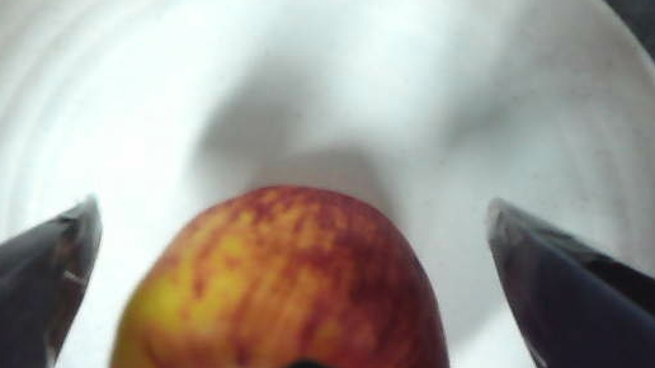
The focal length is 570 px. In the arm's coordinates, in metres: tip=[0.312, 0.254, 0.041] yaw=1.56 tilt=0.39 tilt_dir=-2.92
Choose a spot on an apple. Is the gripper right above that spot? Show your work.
Apple: at (284, 303)
Spot straight below the gripper: (296, 215)
Gap right in the image ≈ 0.001 m
Gap up in the image ≈ -0.009 m
Image right, in the arm's axes = (cos(yaw), sin(yaw)) = (cos(1.56), sin(1.56)) = (0.011, 1.000)
Image up, in the arm's axes = (-sin(yaw), cos(yaw)) = (-1.000, 0.011)
Move = gap right · image right + gap up · image up = 0.001 · (0.011, 1.000) + (-0.009) · (-1.000, 0.011) = (0.009, 0.001) m
Goal = tip + move = (0.312, 0.254) + (0.009, 0.001) = (0.321, 0.255) m
Distance to move = √(0.009² + 0.001²) = 0.009 m
Lined up (within 0.02 m)? 0.009 < 0.02, so yes
